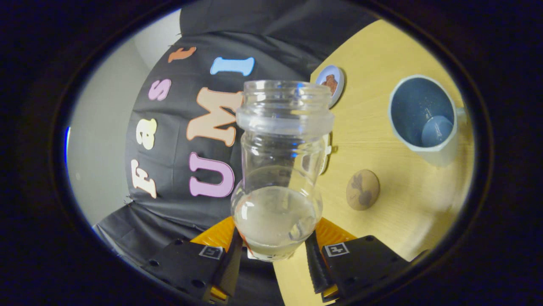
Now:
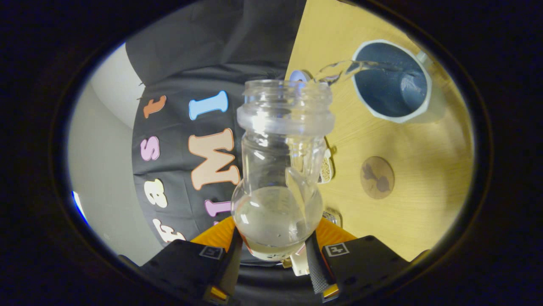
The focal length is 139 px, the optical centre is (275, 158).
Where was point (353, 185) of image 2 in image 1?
[336, 187]
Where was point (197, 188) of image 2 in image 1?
[189, 138]
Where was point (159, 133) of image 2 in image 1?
[174, 77]
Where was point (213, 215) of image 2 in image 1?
[193, 169]
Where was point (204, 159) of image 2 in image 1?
[207, 112]
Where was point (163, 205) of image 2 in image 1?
[149, 146]
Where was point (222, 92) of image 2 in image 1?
[251, 59]
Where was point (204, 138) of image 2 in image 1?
[215, 93]
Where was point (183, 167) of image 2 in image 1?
[184, 114]
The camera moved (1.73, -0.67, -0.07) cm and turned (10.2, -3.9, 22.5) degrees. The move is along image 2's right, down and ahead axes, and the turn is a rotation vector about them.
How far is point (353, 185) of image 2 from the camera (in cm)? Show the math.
Match in image 1: (336, 187)
Lens distortion: too large to triangulate
Depth ≈ 28.7 cm
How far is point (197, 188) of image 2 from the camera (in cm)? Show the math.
Match in image 1: (189, 138)
Lens distortion: too large to triangulate
Depth ≈ 74.7 cm
